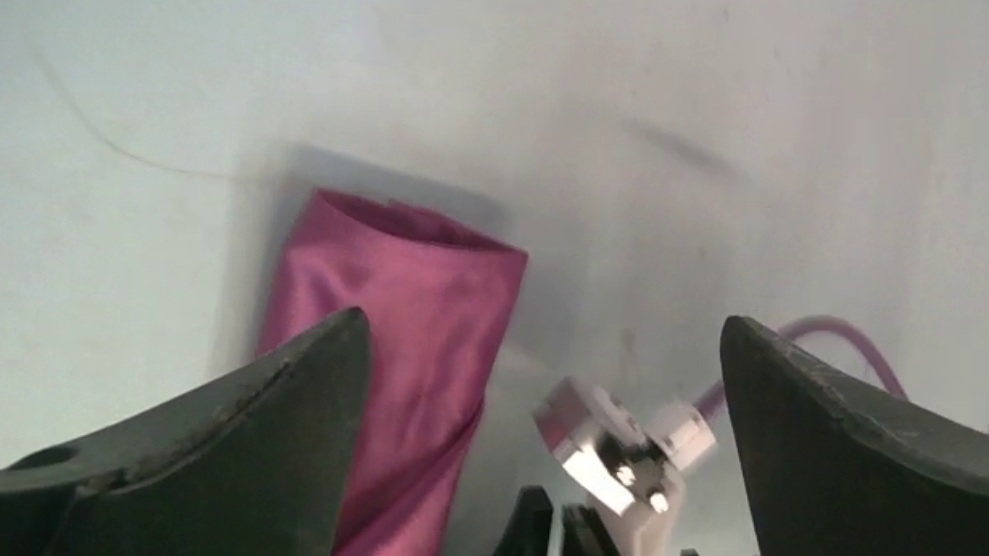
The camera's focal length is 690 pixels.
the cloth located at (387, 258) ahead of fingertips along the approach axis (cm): 7.6
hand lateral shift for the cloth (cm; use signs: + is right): -5.7
